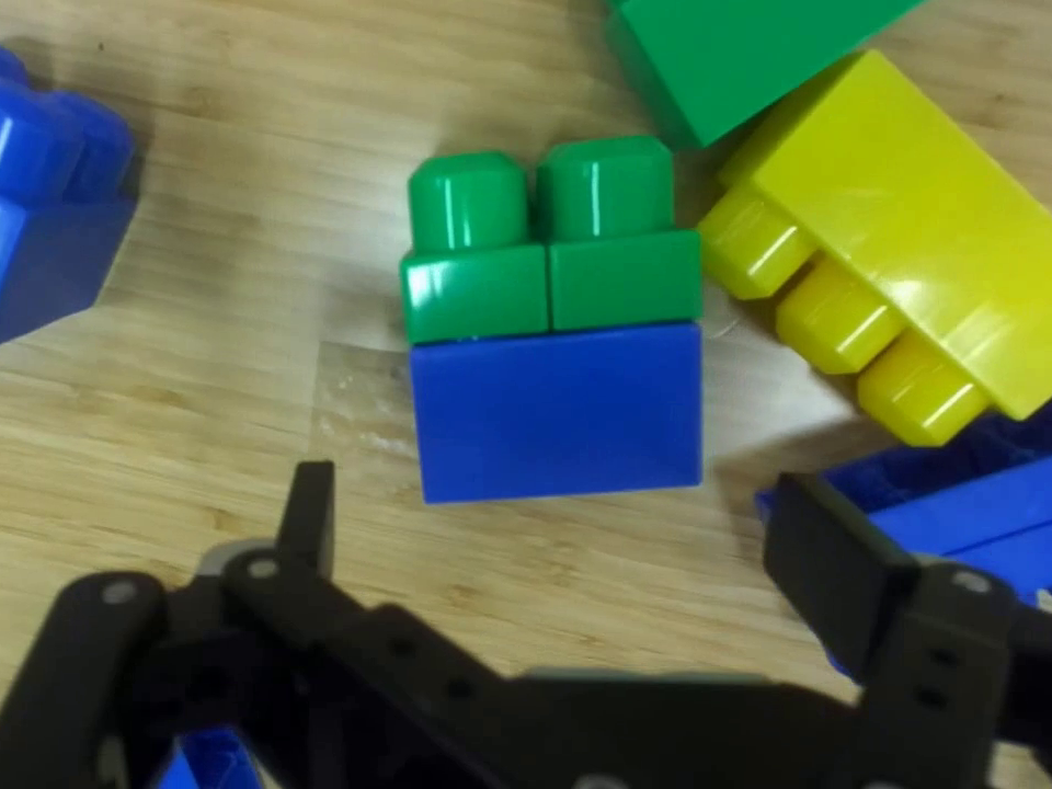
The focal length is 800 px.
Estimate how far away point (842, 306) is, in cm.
20.0
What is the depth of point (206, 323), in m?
0.245
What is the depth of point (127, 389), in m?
0.254
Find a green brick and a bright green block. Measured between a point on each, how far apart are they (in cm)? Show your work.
Green brick: at (473, 270), depth: about 17.9 cm
Bright green block: at (625, 281), depth: about 17.7 cm
Offset in the image plane: about 3.3 cm
Depth offset = 17.9 - 17.7 = 0.2 cm
Straight-line distance = sqrt(offset in the image plane^2 + depth offset^2) = sqrt(3.3^2 + 0.2^2) = 3.3 cm
